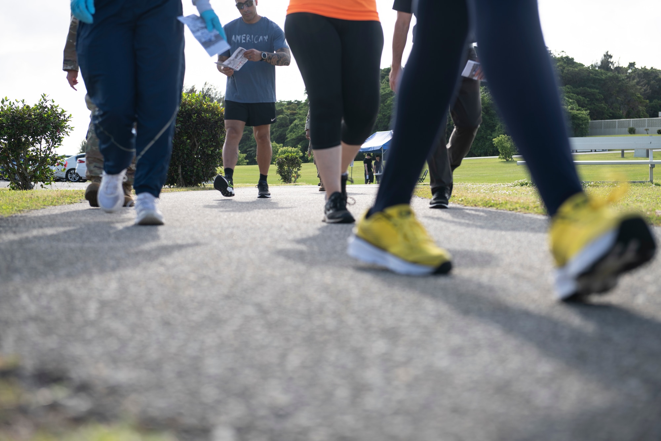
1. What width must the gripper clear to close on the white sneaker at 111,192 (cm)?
Approximately 10.6 centimeters
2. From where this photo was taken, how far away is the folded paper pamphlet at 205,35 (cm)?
Approximately 352.4 centimeters
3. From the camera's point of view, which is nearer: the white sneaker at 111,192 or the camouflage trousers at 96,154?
The white sneaker
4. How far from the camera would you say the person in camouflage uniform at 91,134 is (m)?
Approximately 4.353 meters
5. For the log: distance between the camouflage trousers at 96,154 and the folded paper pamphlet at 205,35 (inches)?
Approximately 46.8 inches
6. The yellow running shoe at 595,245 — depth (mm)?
Approximately 2030 millimeters
